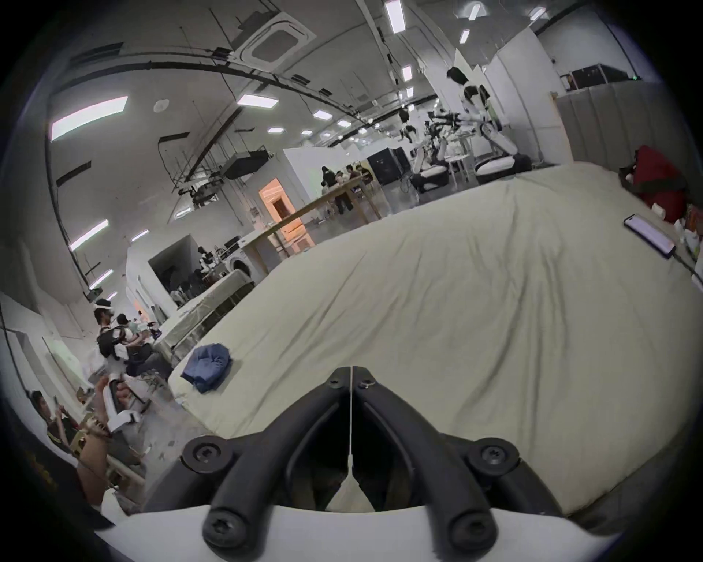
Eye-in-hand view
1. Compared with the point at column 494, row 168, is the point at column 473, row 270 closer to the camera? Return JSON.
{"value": true}
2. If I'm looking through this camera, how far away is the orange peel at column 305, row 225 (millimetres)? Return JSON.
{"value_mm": null}
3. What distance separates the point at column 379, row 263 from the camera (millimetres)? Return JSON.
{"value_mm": 614}
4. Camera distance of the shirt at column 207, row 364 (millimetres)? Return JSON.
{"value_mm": 455}
